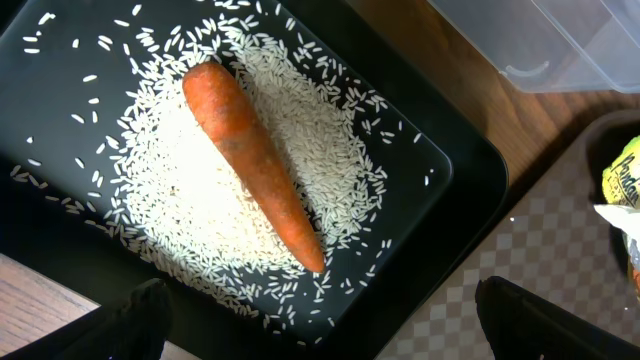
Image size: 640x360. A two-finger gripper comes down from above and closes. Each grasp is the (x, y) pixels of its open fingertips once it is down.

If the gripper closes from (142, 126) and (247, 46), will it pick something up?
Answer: No

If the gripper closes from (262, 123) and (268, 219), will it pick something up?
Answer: No

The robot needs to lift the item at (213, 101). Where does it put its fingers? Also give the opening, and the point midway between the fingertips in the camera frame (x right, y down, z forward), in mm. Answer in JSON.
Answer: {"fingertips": [[231, 196], [301, 154]], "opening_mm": 47, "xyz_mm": [-32, -3, 189]}

